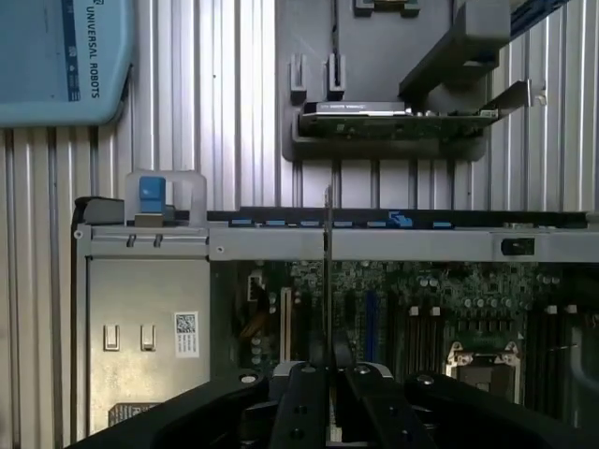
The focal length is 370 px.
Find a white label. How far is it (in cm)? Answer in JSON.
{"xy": [185, 320], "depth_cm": 20.4}
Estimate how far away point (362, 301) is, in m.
0.36
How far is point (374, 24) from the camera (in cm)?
36.1
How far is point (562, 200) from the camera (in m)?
0.39
